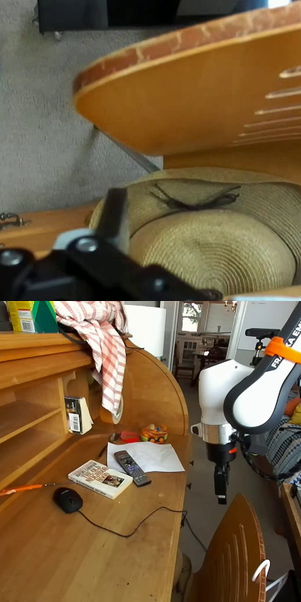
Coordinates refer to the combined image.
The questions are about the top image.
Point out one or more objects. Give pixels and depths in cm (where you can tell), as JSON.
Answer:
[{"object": "dark string", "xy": [186, 205]}, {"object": "hat", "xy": [212, 250], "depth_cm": 46.7}]

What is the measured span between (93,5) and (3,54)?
0.255 meters

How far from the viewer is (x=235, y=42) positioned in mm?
161

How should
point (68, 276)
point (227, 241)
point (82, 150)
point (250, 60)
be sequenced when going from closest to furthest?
point (68, 276) → point (250, 60) → point (227, 241) → point (82, 150)

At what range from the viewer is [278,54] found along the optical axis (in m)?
0.182

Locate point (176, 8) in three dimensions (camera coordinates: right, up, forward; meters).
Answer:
(0.050, 0.270, 0.814)

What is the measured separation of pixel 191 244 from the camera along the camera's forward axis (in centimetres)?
46.8

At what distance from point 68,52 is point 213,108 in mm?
739

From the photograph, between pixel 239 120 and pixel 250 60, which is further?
pixel 239 120

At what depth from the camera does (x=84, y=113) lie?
21.0 centimetres

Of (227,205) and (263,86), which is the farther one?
(227,205)

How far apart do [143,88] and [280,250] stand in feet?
1.184

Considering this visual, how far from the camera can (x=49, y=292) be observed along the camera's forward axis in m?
0.111

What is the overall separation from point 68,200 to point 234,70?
0.810m

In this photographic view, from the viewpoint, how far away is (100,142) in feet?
3.125

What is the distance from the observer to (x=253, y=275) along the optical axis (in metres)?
0.459

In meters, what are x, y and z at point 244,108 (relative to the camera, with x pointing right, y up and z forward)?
(0.061, 0.027, 0.275)

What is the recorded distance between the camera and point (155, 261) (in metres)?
0.476
